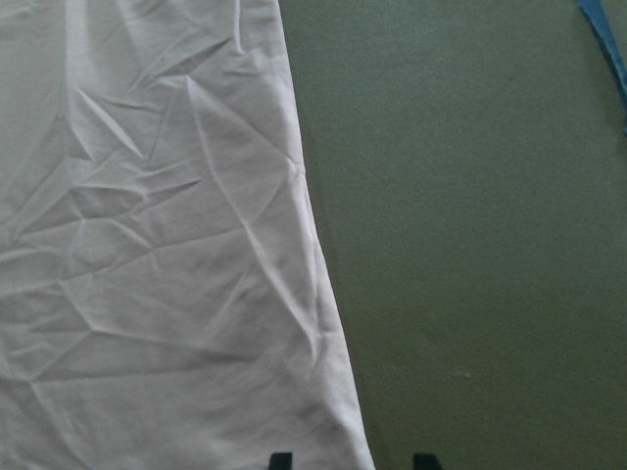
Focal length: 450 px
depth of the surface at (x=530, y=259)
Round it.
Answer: Around 0.18 metres.
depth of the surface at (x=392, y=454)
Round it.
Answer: Around 0.16 metres.
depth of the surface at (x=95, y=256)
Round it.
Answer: Around 0.20 metres.
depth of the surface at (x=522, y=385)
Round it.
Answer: Around 0.17 metres.
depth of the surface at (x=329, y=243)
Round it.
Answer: Around 0.19 metres.
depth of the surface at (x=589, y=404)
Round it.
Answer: Around 0.16 metres.
